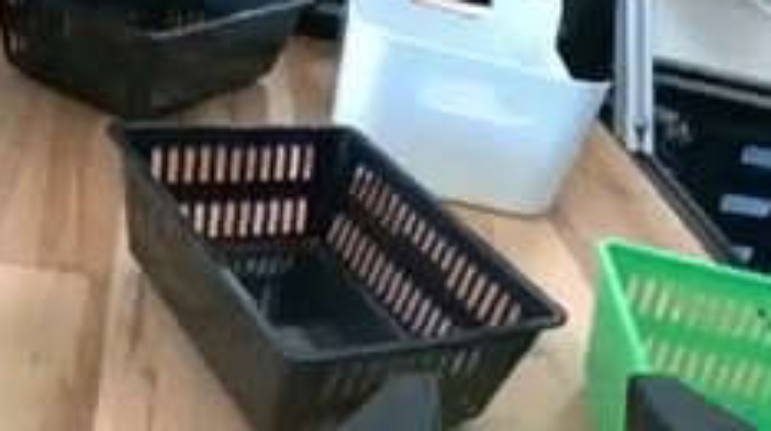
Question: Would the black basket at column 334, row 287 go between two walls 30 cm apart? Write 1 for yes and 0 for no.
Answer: 1

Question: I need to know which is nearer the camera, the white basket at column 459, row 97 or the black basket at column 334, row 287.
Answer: The black basket

